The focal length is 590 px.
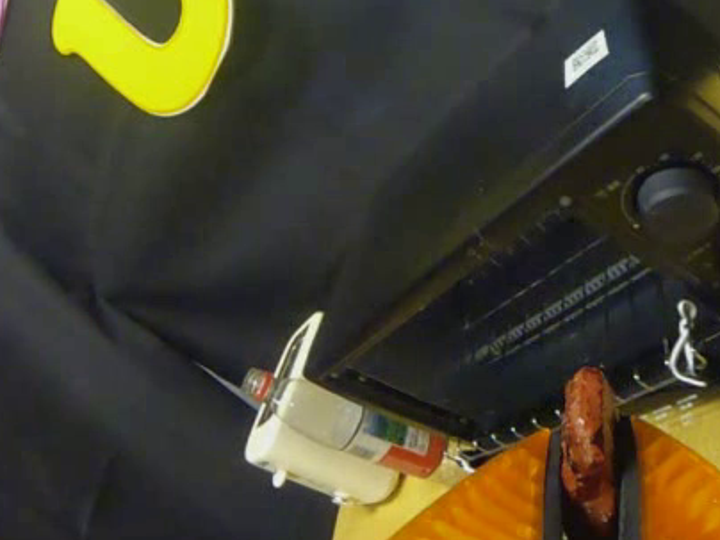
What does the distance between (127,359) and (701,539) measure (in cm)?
130.5

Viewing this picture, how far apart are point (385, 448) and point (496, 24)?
0.47 metres

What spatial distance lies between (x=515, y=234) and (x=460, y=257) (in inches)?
1.32

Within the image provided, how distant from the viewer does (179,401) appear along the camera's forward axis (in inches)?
48.64

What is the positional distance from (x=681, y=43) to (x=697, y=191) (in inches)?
4.36

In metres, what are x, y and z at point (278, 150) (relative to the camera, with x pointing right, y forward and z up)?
(-0.112, 0.735, 0.168)

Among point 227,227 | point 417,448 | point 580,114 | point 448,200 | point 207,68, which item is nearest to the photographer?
point 580,114

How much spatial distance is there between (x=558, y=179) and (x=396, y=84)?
1.416 feet

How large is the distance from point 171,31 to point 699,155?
0.65 m

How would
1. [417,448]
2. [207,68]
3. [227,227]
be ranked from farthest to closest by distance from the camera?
[227,227] > [207,68] > [417,448]

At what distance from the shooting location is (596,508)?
99 mm

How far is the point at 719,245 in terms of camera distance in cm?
22.1

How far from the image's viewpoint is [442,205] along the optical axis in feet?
1.07

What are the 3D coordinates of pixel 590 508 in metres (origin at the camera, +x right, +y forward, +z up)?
(0.040, 0.099, -0.055)

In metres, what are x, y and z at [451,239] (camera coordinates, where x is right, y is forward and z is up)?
(0.046, 0.284, 0.017)

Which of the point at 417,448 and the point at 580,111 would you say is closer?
the point at 580,111

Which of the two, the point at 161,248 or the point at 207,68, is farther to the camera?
the point at 161,248

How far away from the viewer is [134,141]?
0.81 m

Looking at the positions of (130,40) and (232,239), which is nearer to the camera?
(130,40)

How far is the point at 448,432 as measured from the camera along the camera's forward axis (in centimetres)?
40.8

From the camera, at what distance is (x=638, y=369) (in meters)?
0.30

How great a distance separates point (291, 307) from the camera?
0.95 metres

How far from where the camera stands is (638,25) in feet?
0.73
